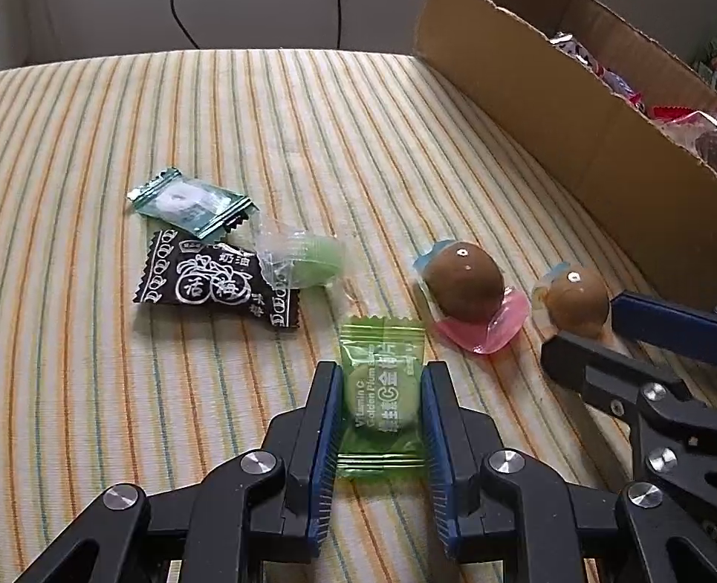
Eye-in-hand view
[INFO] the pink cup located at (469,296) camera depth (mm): 143
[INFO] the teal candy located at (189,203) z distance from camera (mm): 147
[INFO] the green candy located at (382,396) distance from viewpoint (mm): 118
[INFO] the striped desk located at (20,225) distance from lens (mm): 134
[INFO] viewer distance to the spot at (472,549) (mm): 68
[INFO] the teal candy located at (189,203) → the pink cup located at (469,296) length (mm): 99
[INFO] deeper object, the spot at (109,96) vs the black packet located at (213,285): spot at (109,96)
